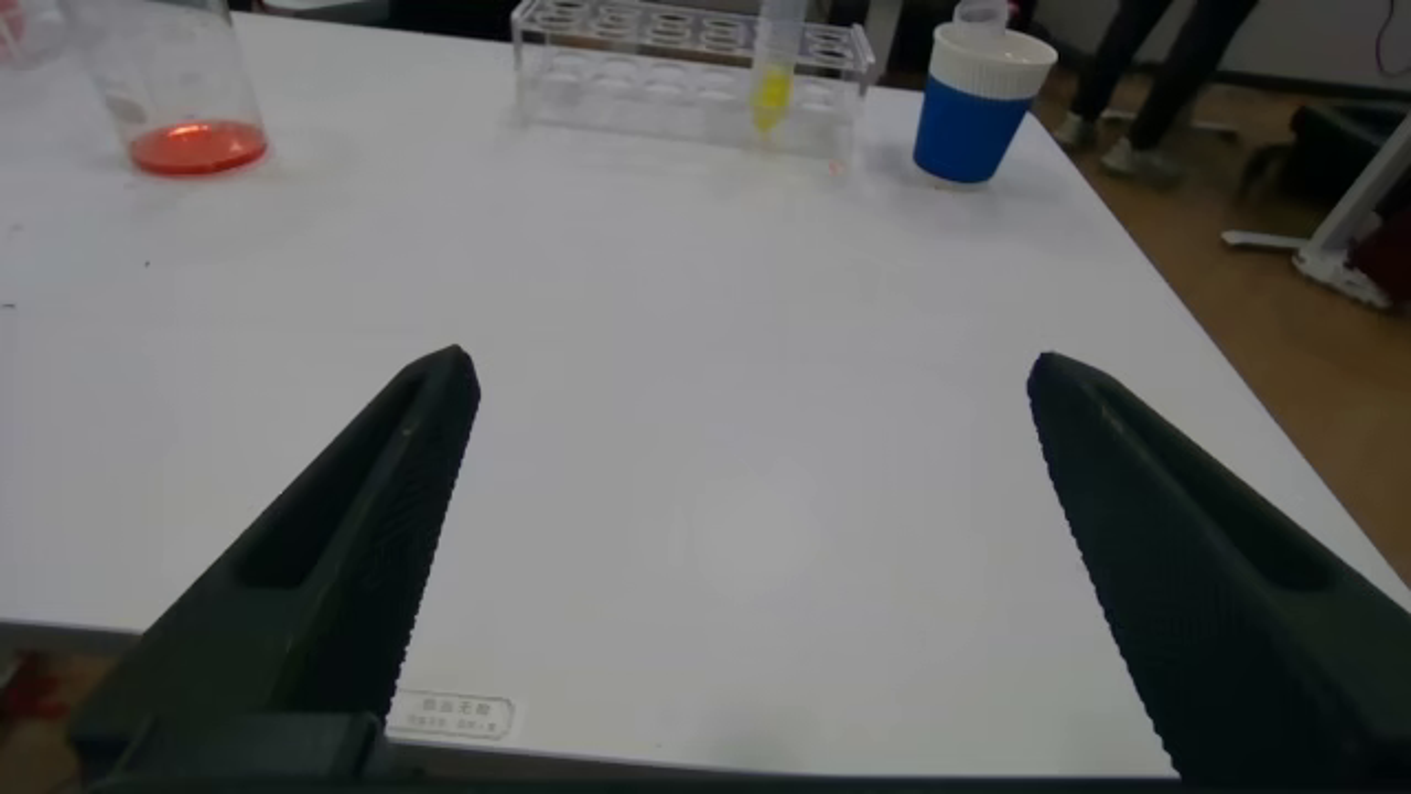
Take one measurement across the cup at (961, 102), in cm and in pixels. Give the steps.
Real size: about 6.4 cm
Edges: (923, 96), (1023, 114)
Apparent size = sqrt((1023 - 923)^2 + (114 - 96)^2) = 102 px
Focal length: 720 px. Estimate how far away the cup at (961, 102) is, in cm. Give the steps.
Distance from the camera = focal length * real size / apparent size = 720 * 6.4 / 102 = 45.2 cm
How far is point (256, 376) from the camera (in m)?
0.304
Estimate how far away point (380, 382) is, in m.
0.306
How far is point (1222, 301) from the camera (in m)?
1.840
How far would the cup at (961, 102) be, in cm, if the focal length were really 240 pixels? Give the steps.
Distance from the camera = focal length * real size / apparent size = 240 * 6.4 / 102 = 15.1 cm
